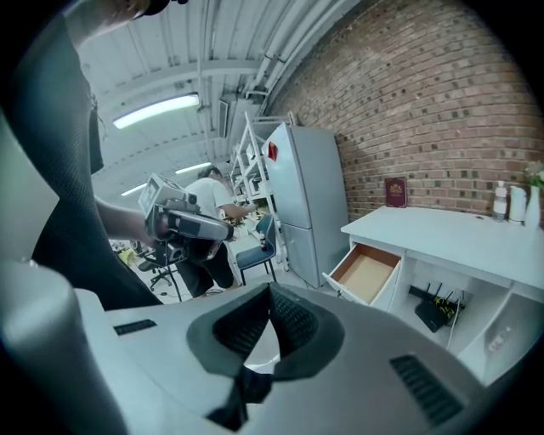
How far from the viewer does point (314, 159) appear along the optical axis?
958mm

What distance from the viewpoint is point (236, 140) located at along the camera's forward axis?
9.450ft

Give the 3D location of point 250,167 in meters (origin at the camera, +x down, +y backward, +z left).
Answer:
(-0.710, -1.674, 0.287)

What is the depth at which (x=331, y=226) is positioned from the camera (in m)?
1.105

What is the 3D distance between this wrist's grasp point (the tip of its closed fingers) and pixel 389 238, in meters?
0.648

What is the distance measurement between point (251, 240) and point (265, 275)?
1470 mm

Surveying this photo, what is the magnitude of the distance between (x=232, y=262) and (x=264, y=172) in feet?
3.536

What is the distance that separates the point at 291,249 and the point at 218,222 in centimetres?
127.7

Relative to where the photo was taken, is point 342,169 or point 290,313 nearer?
point 290,313

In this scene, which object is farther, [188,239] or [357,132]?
[357,132]

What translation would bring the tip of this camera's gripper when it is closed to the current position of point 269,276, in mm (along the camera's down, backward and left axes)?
(676, -1465, 23)

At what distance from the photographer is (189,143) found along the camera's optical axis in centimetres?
242.6

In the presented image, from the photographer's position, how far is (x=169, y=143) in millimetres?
2245

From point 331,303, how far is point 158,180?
0.945ft

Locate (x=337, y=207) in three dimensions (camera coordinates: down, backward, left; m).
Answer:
(-0.111, -1.108, -0.605)

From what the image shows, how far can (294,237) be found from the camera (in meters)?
1.249

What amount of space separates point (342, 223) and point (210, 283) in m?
1.302

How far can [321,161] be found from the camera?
0.987m

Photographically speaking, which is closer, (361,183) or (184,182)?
(361,183)

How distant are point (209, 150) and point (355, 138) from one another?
3991 millimetres

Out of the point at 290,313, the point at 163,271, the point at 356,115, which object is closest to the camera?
the point at 290,313

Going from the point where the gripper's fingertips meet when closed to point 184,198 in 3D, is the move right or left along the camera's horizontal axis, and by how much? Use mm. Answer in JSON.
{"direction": "left", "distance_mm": 163}

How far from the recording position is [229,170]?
4.224 m

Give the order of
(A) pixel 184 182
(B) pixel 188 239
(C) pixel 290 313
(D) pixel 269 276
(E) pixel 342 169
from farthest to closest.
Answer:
(A) pixel 184 182
(D) pixel 269 276
(E) pixel 342 169
(B) pixel 188 239
(C) pixel 290 313

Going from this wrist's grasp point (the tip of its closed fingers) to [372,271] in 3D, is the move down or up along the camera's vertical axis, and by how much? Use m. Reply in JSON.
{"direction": "down", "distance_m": 0.241}

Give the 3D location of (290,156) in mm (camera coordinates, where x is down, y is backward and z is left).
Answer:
(-473, -902, -142)

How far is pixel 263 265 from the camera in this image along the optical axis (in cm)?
184.9
